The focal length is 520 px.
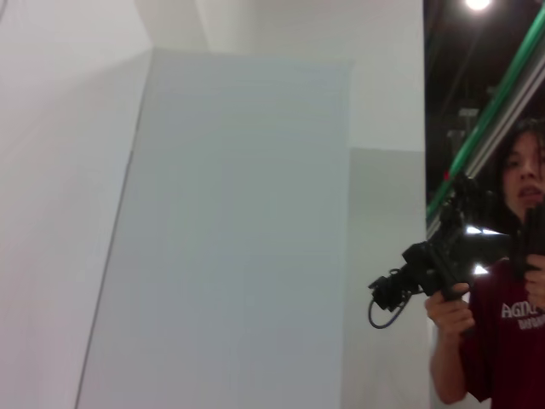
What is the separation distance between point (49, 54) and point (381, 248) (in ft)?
4.97

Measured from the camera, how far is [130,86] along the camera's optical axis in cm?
91.3

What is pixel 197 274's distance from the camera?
84.0cm

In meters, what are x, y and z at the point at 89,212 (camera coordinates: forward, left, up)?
(0.775, 0.263, -0.009)

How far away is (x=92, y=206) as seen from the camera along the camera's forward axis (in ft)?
2.57

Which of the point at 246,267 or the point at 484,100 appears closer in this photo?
the point at 246,267

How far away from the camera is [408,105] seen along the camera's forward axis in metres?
2.19

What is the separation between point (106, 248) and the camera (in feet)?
2.73

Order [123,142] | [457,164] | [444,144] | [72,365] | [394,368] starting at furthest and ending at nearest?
[444,144]
[457,164]
[394,368]
[123,142]
[72,365]

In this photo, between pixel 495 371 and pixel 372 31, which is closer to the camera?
pixel 495 371

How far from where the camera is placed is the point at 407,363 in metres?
1.84

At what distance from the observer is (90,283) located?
0.78 meters

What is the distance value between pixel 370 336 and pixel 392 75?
1.12 metres

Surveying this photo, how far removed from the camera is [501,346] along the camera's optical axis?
1112mm

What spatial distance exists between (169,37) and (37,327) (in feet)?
2.95

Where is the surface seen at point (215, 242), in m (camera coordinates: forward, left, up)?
(0.863, 0.086, -0.060)

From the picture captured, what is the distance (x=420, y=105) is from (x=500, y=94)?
2.25 m
